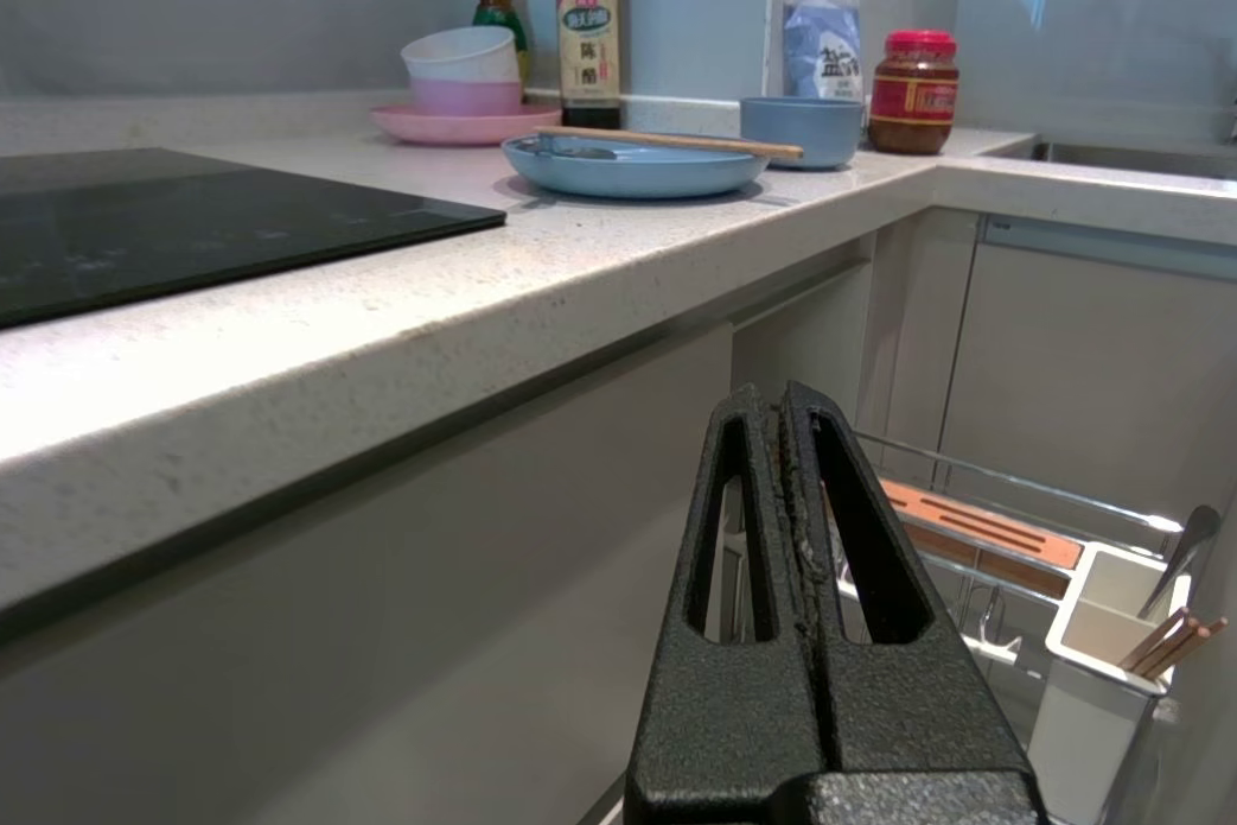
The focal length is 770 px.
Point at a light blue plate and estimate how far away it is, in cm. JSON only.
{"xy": [652, 173], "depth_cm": 49.9}
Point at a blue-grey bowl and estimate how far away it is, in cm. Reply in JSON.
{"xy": [816, 122], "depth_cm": 65.4}
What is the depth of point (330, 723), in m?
0.339
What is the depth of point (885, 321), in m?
0.835
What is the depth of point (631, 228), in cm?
44.8
